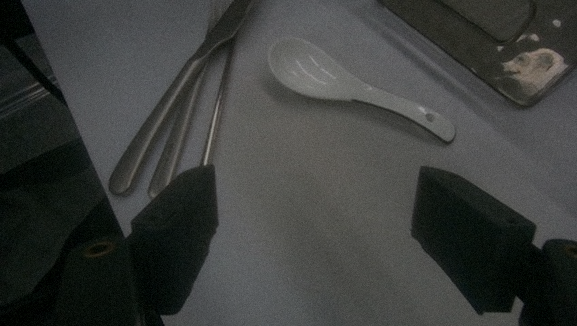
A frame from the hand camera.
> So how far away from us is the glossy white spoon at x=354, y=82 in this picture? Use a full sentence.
The distance between the lens and the glossy white spoon at x=354, y=82 is 202 mm.
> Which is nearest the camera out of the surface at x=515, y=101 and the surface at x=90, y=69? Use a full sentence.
Checking the surface at x=515, y=101 against the surface at x=90, y=69, the one with less depth is the surface at x=515, y=101.
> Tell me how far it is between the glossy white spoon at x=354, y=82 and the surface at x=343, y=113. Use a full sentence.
Measured in 3D, the distance from the glossy white spoon at x=354, y=82 to the surface at x=343, y=113 is 22 mm.
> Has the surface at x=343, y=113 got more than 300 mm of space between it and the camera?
No.
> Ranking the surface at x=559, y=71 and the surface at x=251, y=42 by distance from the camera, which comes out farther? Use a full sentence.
Between the surface at x=251, y=42 and the surface at x=559, y=71, the one that lies farther from the camera is the surface at x=251, y=42.
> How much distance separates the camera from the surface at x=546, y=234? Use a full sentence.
The estimated depth of the surface at x=546, y=234 from the camera is 162 mm.
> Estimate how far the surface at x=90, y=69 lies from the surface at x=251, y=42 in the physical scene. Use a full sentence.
Between the surface at x=251, y=42 and the surface at x=90, y=69, the distance is 130 mm.
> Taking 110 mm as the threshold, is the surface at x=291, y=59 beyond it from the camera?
Yes.
